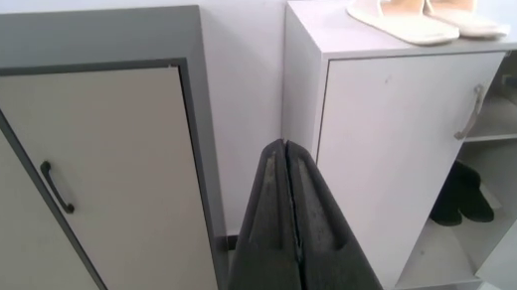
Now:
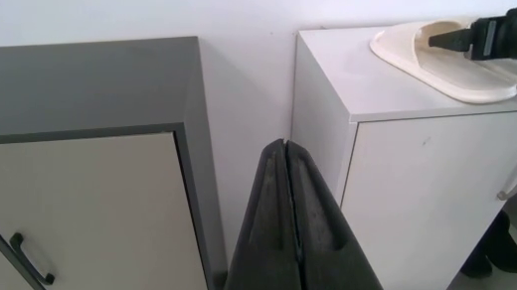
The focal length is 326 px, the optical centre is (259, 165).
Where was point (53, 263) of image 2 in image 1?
[74, 195]
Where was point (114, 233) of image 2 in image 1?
[127, 160]
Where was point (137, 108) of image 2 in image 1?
[148, 52]
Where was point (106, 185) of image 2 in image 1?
[123, 111]
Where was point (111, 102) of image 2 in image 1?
[126, 48]
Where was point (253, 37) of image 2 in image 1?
[246, 7]
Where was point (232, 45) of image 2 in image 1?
[228, 14]
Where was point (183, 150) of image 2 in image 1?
[186, 82]
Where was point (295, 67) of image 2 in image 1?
[284, 35]
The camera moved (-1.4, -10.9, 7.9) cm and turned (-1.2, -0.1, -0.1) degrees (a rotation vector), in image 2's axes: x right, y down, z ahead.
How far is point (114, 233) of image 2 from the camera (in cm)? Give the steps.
Match in image 1: (127, 160)
Lens distortion: small
With the camera's turn undone = (127, 160) rotated by (1.2, 0.1, 0.1) degrees = (128, 153)
Parallax in y = 153 - 233 = -80 px
Pixels from centre = 153 - 165 = -12 px
Depth = (focal length * move down - pixels from centre * move ahead) / parallax = (326 * (-10.9) - (-12) * 7.9) / (-80) = (-3553.4 - (-94.8)) / (-80) = -3458.6 / (-80) = 43.2 cm
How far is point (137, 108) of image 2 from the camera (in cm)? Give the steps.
Match in image 1: (148, 52)
Lens distortion: small
With the camera's turn undone = (148, 52) rotated by (1.2, 0.1, 0.1) degrees = (148, 44)
Parallax in y = 44 - 108 = -64 px
Pixels from centre = 44 - 165 = -121 px
Depth = (focal length * move down - pixels from centre * move ahead) / parallax = (326 * (-10.9) - (-121) * 7.9) / (-64) = (-3553.4 - (-955.9)) / (-64) = -2597.5 / (-64) = 40.6 cm
